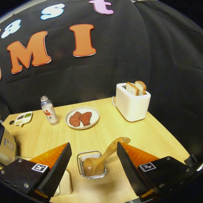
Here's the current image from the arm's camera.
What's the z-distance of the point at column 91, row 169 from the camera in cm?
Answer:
18
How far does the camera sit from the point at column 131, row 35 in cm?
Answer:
55
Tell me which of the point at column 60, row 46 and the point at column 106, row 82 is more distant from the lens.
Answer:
point at column 106, row 82
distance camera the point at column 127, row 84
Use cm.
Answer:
48
